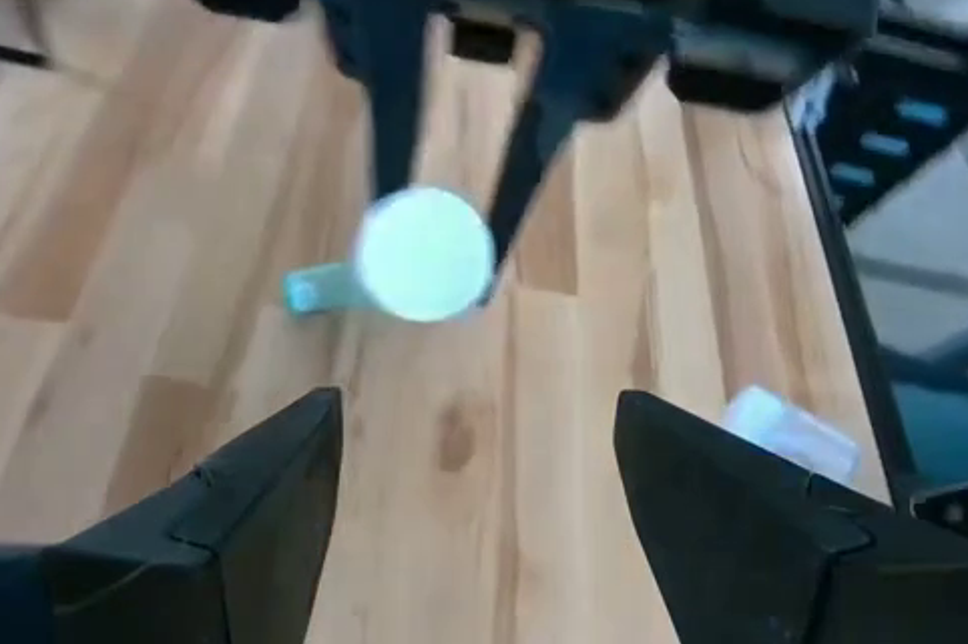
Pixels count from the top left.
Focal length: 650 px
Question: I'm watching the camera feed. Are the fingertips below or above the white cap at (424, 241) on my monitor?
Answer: below

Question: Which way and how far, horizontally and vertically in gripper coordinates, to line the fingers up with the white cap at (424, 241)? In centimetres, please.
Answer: 1.2 left / 2.3 up

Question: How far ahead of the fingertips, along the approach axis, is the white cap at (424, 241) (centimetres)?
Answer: 3.3

